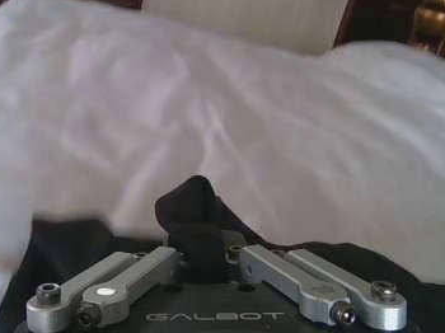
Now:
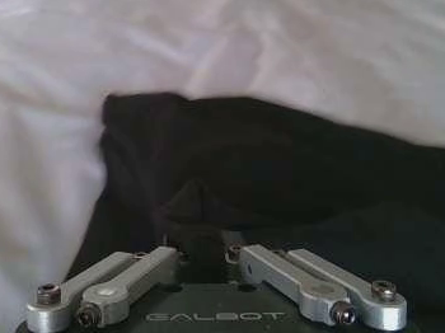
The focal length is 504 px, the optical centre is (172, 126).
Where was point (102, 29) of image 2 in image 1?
[32, 129]
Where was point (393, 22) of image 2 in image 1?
[337, 116]
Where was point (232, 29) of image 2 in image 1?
[173, 128]
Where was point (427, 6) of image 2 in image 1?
[370, 97]
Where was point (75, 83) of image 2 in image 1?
out of view
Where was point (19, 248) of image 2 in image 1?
out of view
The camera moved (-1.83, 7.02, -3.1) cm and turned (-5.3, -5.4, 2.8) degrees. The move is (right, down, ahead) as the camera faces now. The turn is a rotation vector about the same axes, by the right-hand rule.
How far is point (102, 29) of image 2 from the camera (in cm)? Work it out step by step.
Match in image 1: (32, 129)
Lens distortion: small
Corrected for the turn = (32, 129) rotated by (5.3, 5.4, -2.8) degrees = (81, 88)
Parallax in y = 88 - 29 = 59 px
Pixels from centre = 88 - 126 = -38 px
Depth = (focal length × move down - pixels from centre × move ahead) / parallax = (504 × 7.02 - (-38) × (-3.1)) / 59 = (3538.08 - 117.8) / 59 = 3420.28 / 59 = 58.0 cm
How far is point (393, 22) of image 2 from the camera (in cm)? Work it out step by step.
Match in image 1: (337, 116)
Lens distortion: small
Corrected for the turn = (337, 116) rotated by (5.3, 5.4, -2.8) degrees = (391, 58)
Parallax in y = 58 - 22 = 36 px
Pixels from centre = 58 - 126 = -68 px
Depth = (focal length × move down - pixels from centre × move ahead) / parallax = (504 × 7.02 - (-68) × (-3.1)) / 36 = (3538.08 - 210.8) / 36 = 3327.28 / 36 = 92.4 cm
